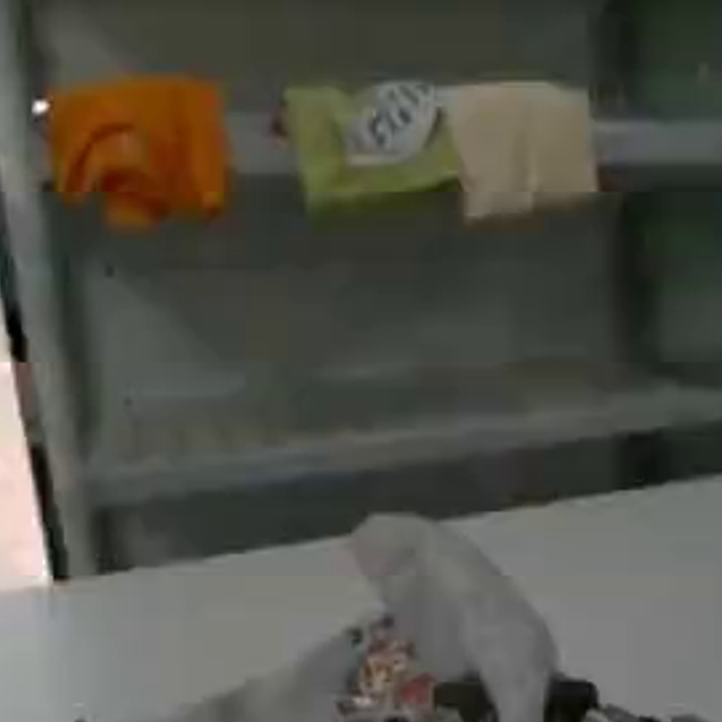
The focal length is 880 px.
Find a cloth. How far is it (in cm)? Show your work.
Location: (134, 129)
Opposite edges: (54, 162), (224, 143)
Span in the image = sqrt((224 - 54)^2 + (162 - 143)^2) = 171 px
Real span ≈ 17.8 cm
Depth = focal length * real span / span in the image = 880 * 17.8 / 171 = 91.6 cm
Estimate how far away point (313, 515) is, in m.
1.458
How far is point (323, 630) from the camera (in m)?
0.433
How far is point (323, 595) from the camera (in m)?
0.474
